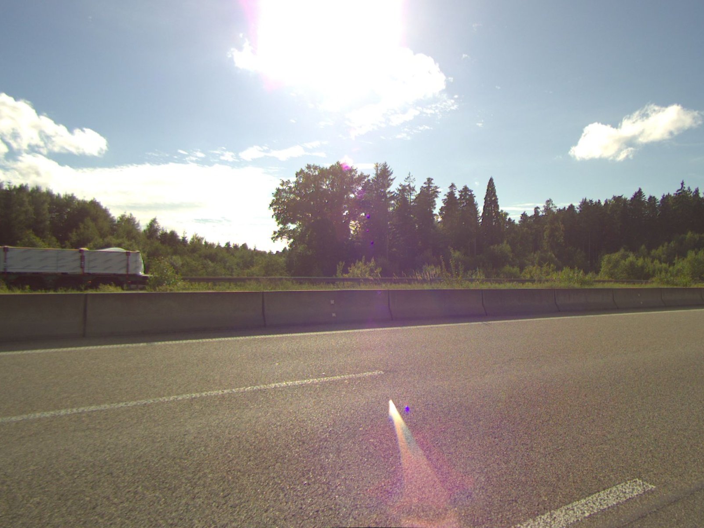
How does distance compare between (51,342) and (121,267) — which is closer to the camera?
(51,342)

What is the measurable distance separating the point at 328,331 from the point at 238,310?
2257 mm

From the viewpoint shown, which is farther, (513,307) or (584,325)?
(513,307)

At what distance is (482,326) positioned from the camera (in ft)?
34.5

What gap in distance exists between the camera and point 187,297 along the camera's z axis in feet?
31.6

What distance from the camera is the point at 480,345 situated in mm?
7840

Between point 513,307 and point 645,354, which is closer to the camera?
point 645,354

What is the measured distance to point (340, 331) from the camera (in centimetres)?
939

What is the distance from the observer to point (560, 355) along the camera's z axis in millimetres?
7250

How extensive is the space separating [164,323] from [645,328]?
11303 mm

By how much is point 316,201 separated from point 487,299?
205 ft

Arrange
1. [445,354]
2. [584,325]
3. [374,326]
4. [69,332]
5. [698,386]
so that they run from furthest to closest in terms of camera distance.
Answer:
[584,325], [374,326], [69,332], [445,354], [698,386]

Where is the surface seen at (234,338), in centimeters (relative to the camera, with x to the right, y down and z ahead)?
(-222, 135, 834)

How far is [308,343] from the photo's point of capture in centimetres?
789

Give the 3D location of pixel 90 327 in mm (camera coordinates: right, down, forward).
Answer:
(-5052, 1184, 8690)

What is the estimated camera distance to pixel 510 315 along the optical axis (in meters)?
13.0

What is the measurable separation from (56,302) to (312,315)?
5.19 m

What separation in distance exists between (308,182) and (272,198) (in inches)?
315

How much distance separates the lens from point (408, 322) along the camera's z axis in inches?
426

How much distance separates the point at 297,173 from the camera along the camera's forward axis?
77.6 m

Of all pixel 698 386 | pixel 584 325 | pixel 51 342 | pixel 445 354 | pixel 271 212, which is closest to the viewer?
pixel 698 386

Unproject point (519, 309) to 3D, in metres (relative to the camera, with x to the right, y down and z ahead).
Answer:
(5.58, 1.47, 14.14)

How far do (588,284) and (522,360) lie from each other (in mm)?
11541
